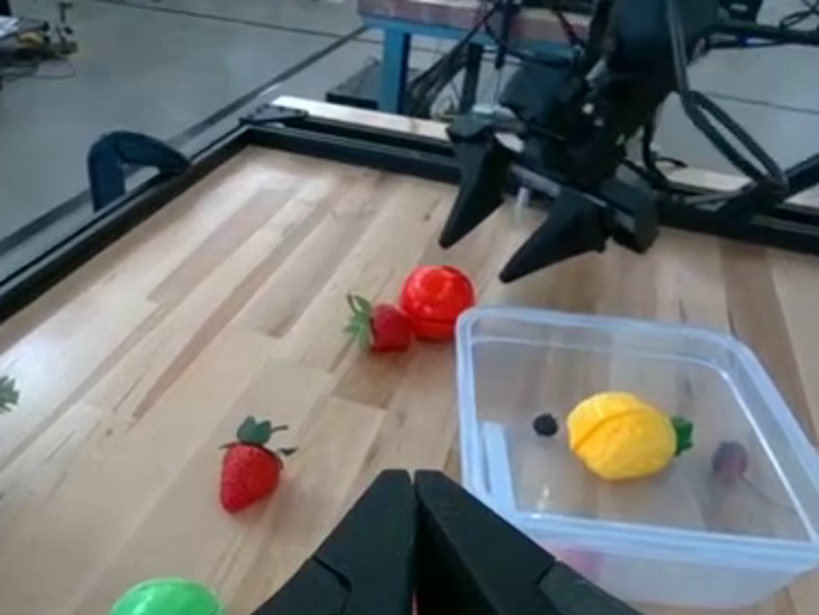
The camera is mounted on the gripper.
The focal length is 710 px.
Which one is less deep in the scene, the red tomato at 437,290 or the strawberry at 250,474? The strawberry.
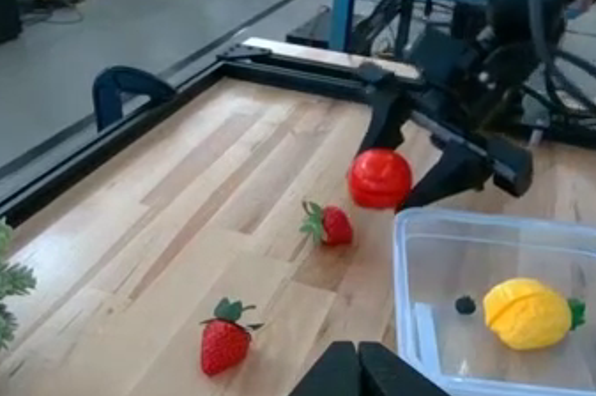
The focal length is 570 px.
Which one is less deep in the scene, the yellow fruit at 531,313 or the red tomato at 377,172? The yellow fruit.
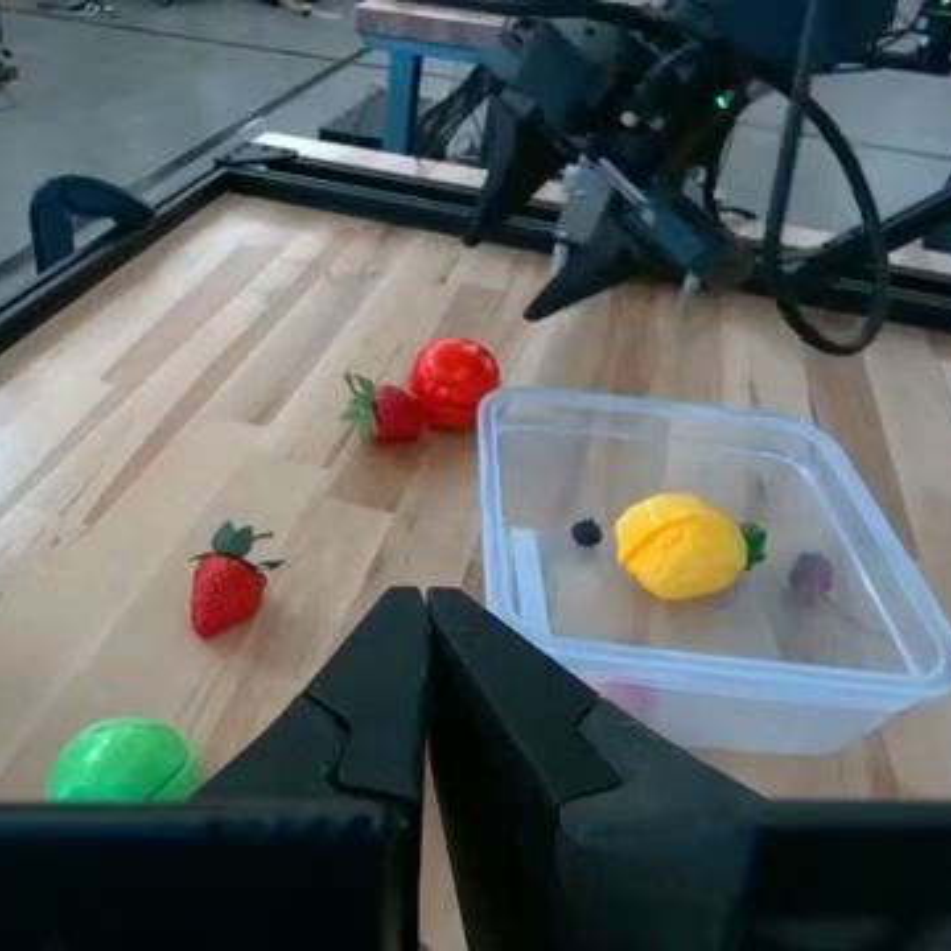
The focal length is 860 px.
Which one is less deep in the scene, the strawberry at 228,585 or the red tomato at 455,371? The strawberry.
